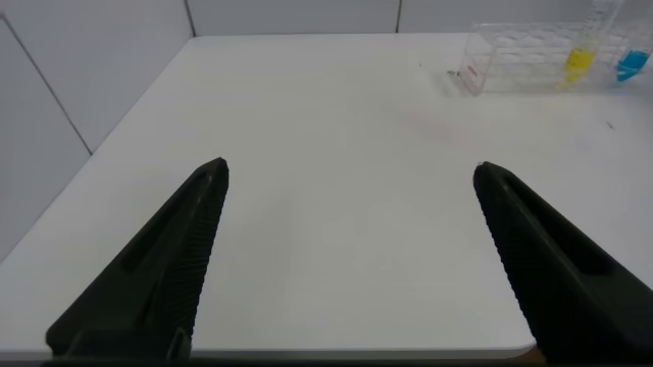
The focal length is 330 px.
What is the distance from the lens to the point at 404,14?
611 mm

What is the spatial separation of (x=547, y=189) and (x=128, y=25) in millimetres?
539

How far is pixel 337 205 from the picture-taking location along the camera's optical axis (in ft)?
1.02

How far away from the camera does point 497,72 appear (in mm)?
467

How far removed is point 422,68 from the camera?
1.680 ft

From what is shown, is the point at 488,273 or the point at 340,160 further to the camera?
the point at 340,160

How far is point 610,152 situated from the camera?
35.6 cm

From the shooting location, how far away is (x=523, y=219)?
0.286 feet

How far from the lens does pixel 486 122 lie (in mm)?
401

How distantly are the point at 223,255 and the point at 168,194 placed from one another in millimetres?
100

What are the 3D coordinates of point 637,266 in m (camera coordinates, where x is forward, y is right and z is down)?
(0.256, 0.248, 0.066)

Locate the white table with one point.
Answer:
[338, 133]

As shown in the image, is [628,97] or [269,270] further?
[628,97]

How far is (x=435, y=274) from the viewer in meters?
0.26

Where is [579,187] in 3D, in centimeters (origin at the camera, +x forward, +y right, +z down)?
(31.9, 25.3, 0.5)

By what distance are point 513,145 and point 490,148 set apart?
2.9cm

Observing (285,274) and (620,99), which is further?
(620,99)

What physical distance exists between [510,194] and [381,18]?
1.993 feet
